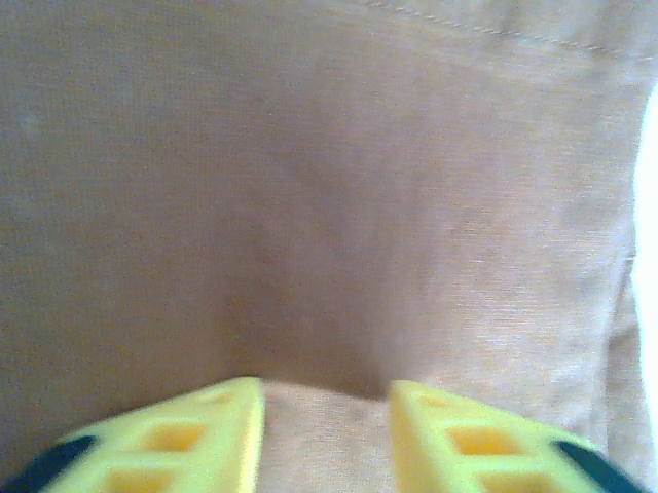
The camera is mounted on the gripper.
What distance along the pointing axis separates the jaws from the brown fabric near x=345, y=197?
Options: 14.9cm | 3.9cm | 29.0cm | 7.6cm
3.9cm
wrist view, how much up or down to line the jaws with the brown fabric near x=345, y=197?
Options: up by 3.5cm | down by 3.5cm
up by 3.5cm
Relative to the gripper, how far over to the left or right is the brown fabric near x=345, y=197?
right by 0.6cm
